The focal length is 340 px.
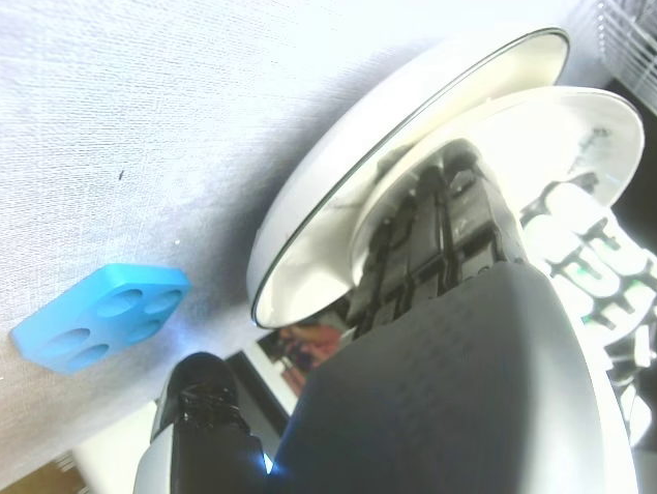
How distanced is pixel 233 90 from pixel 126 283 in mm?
57

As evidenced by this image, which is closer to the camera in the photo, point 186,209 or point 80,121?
point 80,121

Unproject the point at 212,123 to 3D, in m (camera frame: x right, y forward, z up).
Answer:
(-0.025, 0.077, 0.027)

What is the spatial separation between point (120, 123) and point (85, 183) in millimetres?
14

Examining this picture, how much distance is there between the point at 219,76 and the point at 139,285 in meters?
0.06

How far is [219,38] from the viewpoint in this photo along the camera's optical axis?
0.06 m

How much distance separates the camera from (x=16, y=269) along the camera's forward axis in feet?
0.24

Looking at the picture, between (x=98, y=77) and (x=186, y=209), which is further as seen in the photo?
(x=186, y=209)

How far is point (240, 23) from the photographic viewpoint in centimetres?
6.4

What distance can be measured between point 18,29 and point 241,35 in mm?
33

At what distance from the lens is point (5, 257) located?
69 millimetres

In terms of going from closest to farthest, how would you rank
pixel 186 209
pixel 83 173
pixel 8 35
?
pixel 8 35 → pixel 83 173 → pixel 186 209

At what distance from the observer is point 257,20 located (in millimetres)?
65

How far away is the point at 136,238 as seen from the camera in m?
0.09

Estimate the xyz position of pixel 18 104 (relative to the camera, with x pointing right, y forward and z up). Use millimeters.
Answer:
(-45, 52, 21)

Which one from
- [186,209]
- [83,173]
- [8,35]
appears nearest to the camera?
[8,35]

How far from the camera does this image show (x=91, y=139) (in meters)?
0.06

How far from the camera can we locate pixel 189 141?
7.7cm

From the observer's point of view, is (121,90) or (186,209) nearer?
(121,90)

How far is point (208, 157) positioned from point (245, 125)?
12 millimetres

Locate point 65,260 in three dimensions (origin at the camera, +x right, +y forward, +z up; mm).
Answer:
(-59, 80, -3)

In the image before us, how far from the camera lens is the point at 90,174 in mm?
68

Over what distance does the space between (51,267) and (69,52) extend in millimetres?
49
